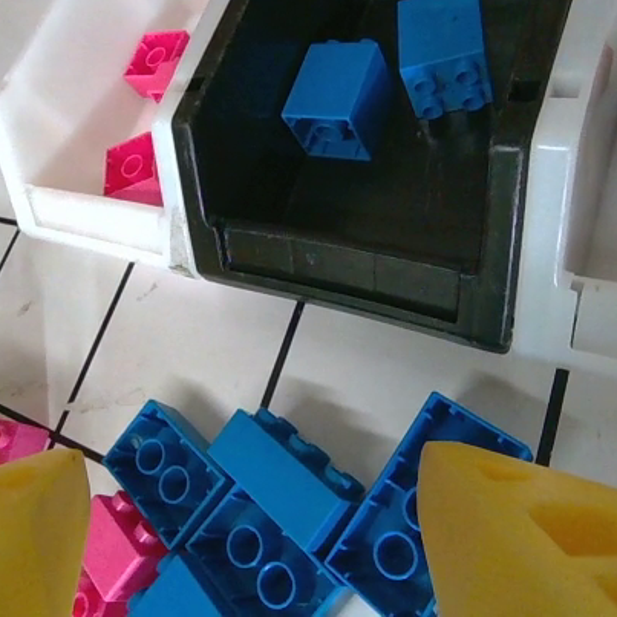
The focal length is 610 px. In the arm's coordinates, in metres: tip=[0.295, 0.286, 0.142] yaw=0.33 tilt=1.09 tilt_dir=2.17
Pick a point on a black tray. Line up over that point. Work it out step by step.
Black tray: pixel (345, 267)
Going straight down, the gripper lands at: (439, 553)
Gap right in the picture ≈ -0.007 m
Gap up in the picture ≈ 0.086 m
Picture right, in the arm's axes = (cos(yaw), sin(yaw)) = (cos(0.33), sin(0.33)) = (0.946, 0.324)
Picture up, in the arm's axes = (-sin(yaw), cos(yaw)) = (-0.324, 0.946)
Move = gap right · picture right + gap up · picture up = -0.007 · (0.946, 0.324) + 0.086 · (-0.324, 0.946) = (-0.034, 0.079) m
New position = tip + move = (0.295, 0.286) + (-0.034, 0.079) = (0.261, 0.365) m
Length of the move = √((-0.034)² + 0.079²) = 0.086 m
Lined up to begin with (within 0.02 m)? 0.086 ≥ 0.02, so no
